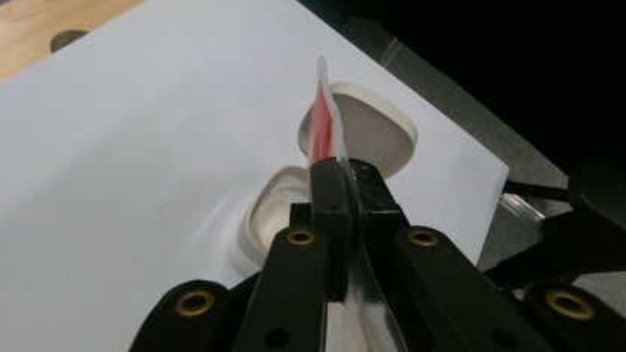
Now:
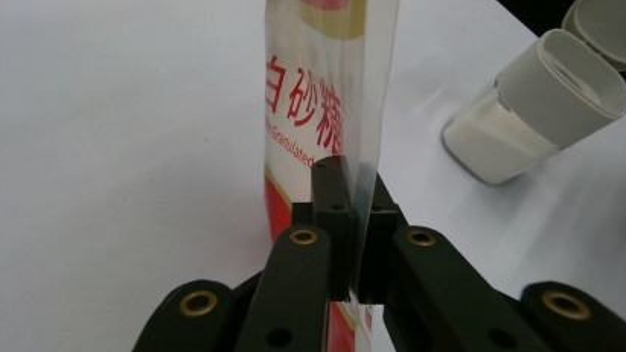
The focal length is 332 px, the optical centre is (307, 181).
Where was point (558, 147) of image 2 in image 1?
hidden
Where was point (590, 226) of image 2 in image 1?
hidden
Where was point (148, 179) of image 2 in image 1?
out of view
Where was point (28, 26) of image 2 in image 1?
out of view
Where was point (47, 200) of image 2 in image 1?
out of view
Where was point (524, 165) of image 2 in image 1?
hidden
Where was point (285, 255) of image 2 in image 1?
on the gripper
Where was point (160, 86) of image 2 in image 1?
out of view
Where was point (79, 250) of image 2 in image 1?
out of view
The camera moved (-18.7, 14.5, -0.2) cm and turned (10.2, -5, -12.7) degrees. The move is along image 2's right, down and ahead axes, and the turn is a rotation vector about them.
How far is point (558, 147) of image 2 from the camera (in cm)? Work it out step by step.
In image 1: hidden, so can't triangulate
Estimated depth ≈ 23.7 cm
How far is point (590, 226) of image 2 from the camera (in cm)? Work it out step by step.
In image 1: hidden, so can't triangulate
Estimated depth ≈ 31.9 cm
